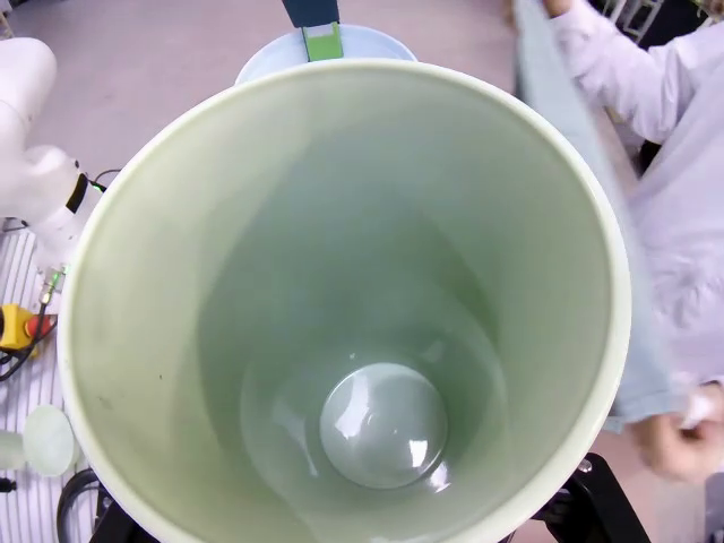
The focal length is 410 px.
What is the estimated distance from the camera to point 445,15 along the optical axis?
2094 mm

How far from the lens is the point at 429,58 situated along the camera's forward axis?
6.204 feet

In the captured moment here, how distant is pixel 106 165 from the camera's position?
1.572 metres

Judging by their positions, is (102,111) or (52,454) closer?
(52,454)

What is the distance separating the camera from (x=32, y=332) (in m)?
0.515

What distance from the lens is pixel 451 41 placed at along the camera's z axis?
1.976 meters

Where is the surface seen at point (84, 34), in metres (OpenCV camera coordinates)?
(-2.023, -1.757, 2.039)

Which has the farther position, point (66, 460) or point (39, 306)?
point (39, 306)

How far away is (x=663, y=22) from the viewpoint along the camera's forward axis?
4.184ft

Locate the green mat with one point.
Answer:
[620, 249]

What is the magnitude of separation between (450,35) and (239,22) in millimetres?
1230

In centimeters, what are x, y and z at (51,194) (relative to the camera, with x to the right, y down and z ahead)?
(-40.3, -11.1, 40.5)

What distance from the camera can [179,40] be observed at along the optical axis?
193.3cm

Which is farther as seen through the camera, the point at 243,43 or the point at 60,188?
the point at 243,43

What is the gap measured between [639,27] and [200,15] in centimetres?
313.9

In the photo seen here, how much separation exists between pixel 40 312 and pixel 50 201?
0.719 feet

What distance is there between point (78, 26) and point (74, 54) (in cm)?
46.8

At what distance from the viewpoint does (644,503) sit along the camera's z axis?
3.588ft
